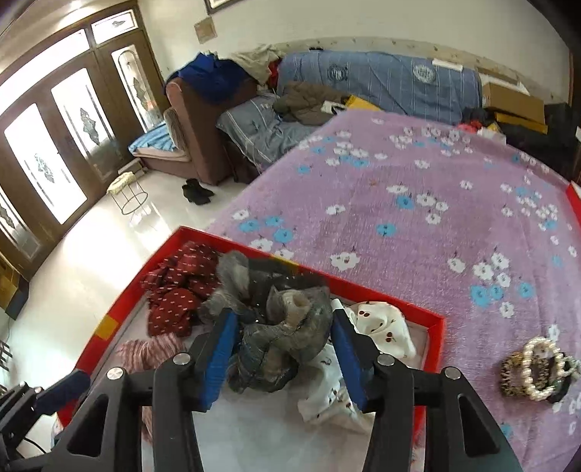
Say how far the point at [241, 356] is from the point at [97, 288]. (in feet) Digits only.
6.2

How far away from the viewer does the point at [241, 356] sit? (in feet) Digits only.
0.4

Length of the straight line joining the point at [98, 156] and the point at [107, 231]? (in feet) Digits only.
4.3

